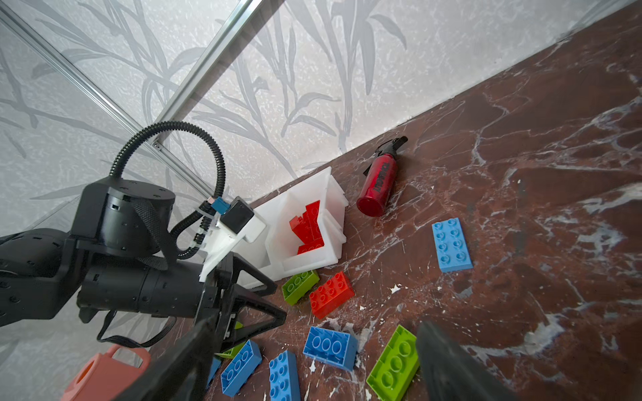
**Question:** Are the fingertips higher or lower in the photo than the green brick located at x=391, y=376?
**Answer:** The fingertips are higher in the photo.

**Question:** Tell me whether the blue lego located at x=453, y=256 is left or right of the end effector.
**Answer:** Confirmed: right.

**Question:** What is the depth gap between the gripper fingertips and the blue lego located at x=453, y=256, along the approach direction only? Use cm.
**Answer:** Roughly 14.2 centimeters ahead of the tips.

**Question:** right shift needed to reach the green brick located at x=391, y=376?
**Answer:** yes

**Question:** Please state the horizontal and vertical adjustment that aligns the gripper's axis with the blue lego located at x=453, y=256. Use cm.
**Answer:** In the gripper's frame, pointing the fingers straight at the blue lego located at x=453, y=256 calls for a shift of 16.5 centimeters to the right and 8.2 centimeters down.

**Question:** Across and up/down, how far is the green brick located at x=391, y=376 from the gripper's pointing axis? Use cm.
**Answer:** The gripper should go 7.9 centimeters to the right and 15.5 centimeters down.

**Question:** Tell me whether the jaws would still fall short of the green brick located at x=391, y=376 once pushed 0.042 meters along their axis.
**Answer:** yes

